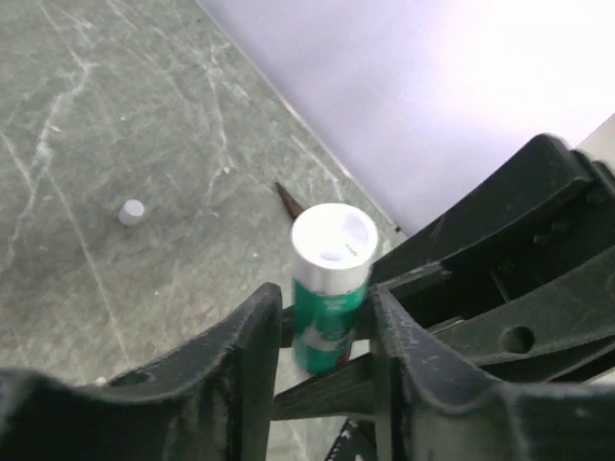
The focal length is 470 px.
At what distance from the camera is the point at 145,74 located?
0.62 metres

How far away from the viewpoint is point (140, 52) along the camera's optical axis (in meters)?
0.63

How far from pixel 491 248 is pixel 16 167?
46.3 cm

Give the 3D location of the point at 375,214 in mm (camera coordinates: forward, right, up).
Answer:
(767, 114, 26)

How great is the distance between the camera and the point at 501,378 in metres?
0.13

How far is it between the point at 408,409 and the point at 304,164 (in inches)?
26.00

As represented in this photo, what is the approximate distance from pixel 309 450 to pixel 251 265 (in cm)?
21.8

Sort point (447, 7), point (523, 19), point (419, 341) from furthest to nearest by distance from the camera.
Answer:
point (447, 7)
point (523, 19)
point (419, 341)

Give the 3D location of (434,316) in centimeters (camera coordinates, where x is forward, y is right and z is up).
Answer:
(18.1, 5.1, -3.4)

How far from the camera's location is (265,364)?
125 millimetres

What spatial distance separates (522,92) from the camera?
62.3 cm

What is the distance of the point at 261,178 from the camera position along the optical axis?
648 millimetres

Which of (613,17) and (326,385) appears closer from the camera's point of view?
(326,385)

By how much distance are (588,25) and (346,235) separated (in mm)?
610

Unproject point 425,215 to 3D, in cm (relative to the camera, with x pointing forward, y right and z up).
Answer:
(79.5, 20.7, 2.5)

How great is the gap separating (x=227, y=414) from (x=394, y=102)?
0.70 m

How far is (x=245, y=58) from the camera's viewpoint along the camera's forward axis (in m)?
0.76

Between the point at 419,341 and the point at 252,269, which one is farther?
the point at 252,269

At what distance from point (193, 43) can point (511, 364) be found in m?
0.69

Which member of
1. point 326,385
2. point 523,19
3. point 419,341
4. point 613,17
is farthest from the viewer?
point 523,19

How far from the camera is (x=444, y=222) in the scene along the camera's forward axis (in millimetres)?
158

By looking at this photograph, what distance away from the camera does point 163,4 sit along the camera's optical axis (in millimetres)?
704

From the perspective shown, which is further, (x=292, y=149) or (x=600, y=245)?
(x=292, y=149)
